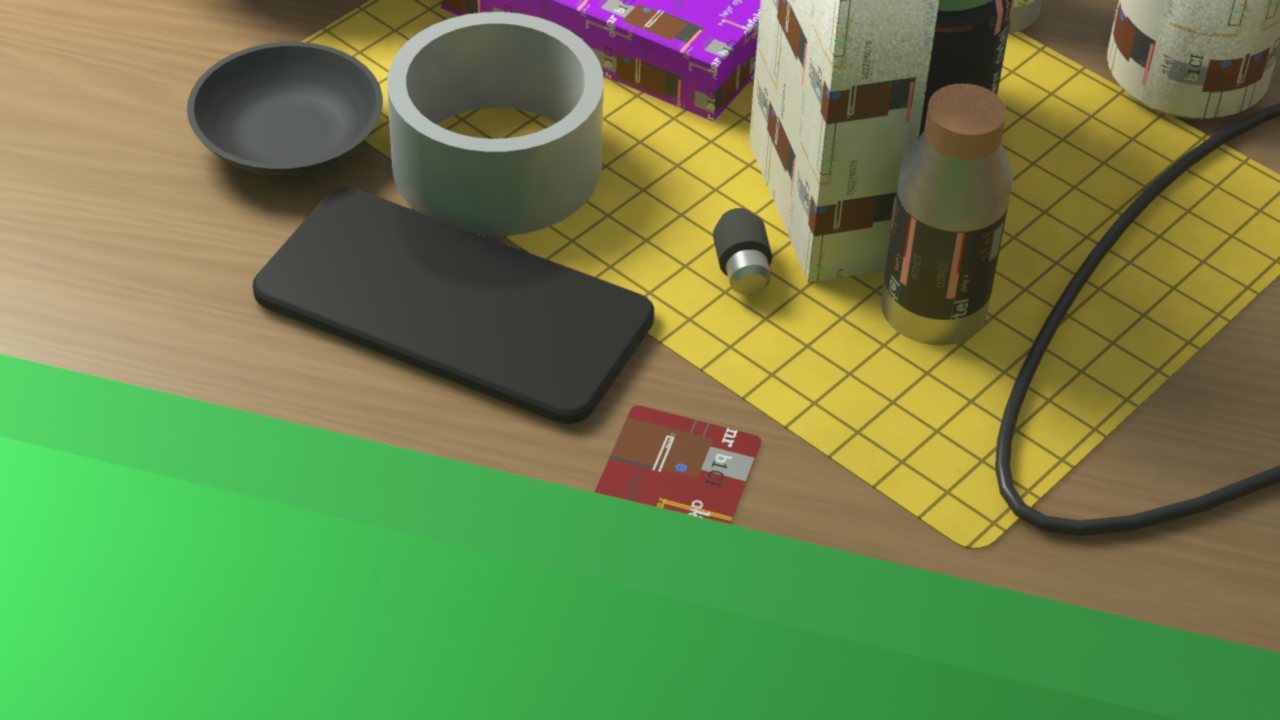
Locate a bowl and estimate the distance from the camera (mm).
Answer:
(285, 107), 1065 mm

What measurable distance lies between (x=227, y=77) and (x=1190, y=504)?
0.456 meters

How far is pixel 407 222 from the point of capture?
1.010 m

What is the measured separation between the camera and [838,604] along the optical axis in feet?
1.439

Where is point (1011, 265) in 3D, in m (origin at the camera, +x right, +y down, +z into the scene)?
(0.158, -0.040, 1.015)

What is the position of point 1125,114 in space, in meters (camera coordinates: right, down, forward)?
(0.220, -0.111, 1.085)

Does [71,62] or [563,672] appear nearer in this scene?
[563,672]

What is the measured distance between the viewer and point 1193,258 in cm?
102.1

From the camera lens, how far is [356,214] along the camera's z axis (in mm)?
1013

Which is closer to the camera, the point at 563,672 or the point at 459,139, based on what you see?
the point at 563,672

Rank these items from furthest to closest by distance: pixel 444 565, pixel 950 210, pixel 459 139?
pixel 459 139 > pixel 950 210 > pixel 444 565

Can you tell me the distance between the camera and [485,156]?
3.231 ft

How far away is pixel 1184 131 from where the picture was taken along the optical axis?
107.8 centimetres

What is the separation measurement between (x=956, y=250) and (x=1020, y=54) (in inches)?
8.03

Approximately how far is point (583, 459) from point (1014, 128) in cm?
27.7

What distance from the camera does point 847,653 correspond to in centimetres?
43.6

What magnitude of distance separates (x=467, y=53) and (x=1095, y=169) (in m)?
0.282

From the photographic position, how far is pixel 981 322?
0.984 metres
